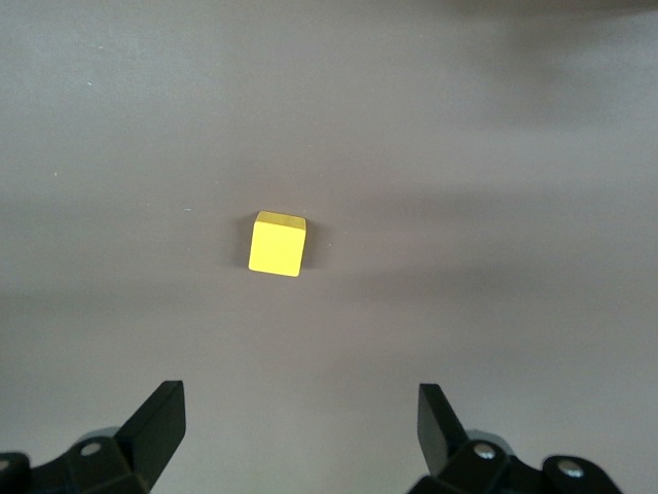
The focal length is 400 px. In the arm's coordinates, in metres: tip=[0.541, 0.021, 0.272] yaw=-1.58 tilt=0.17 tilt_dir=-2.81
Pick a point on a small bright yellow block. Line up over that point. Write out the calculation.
Small bright yellow block: at (280, 234)
Spot straight below the gripper: (303, 245)
Gap right in the image ≈ -0.021 m
Gap up in the image ≈ 0.013 m
Image right, in the arm's axes = (cos(yaw), sin(yaw)) = (cos(-1.58), sin(-1.58)) = (-0.009, -1.000)
Image up, in the arm's axes = (-sin(yaw), cos(yaw)) = (1.000, -0.009)
Move = gap right · image right + gap up · image up = -0.021 · (-0.009, -1.000) + 0.013 · (1.000, -0.009) = (0.013, 0.021) m
Target = tip + move = (0.541, 0.021) + (0.013, 0.021) = (0.554, 0.042) m
Distance to move = √(0.013² + 0.021²) = 0.025 m
Lined up already (within 0.02 m)? 0.025 ≥ 0.02, so no
